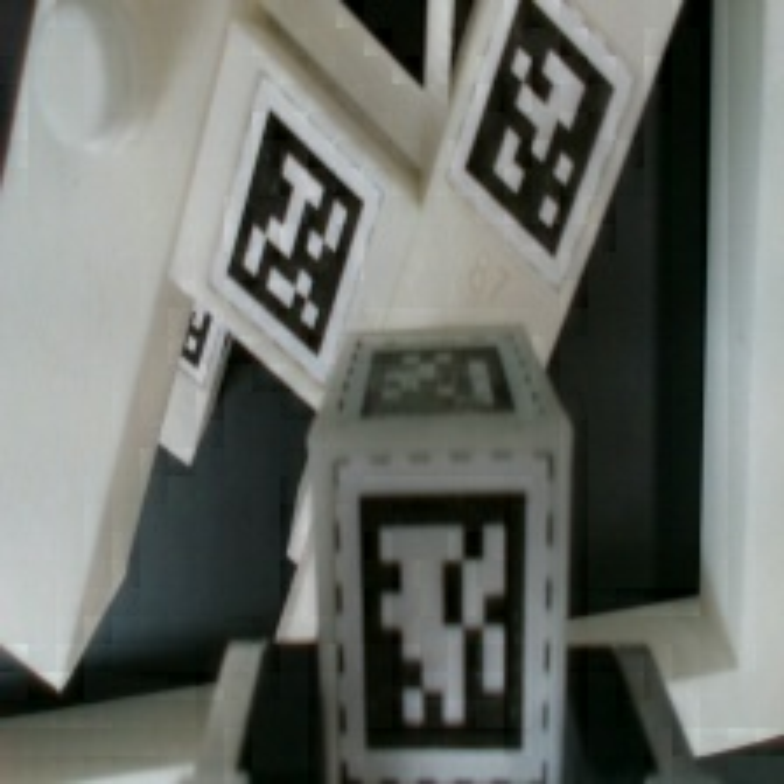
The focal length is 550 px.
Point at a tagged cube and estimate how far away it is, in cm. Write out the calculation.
Pixel: (439, 460)
Edge pixels: (316, 556), (565, 556)
Apparent size = 565 - 316 = 249 px
Real size ≈ 3.0 cm
Distance from the camera = focal length * real size / apparent size = 550 * 3.0 / 249 = 6.6 cm
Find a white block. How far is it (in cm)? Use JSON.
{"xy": [299, 225], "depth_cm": 10.8}
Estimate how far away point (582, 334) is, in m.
0.211
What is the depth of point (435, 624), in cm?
6.9
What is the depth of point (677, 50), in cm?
19.3
